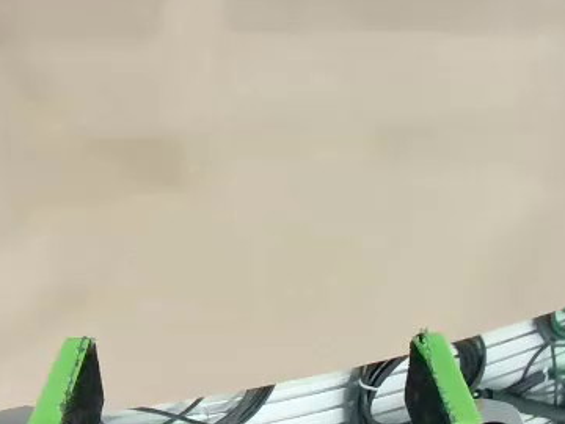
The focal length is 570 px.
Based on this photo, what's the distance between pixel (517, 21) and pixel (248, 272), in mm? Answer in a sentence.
Pixel (517, 21) and pixel (248, 272) sit about 239 mm from each other.
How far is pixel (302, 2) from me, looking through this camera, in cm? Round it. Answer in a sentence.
The depth of pixel (302, 2) is 29 cm.
